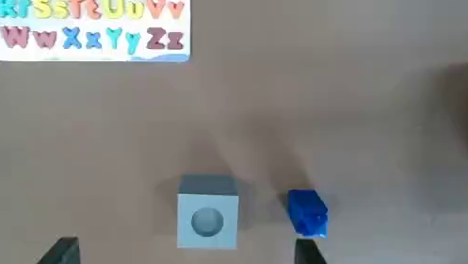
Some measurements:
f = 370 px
the block at (208, 198) from gripper fingertips (metres): 0.39
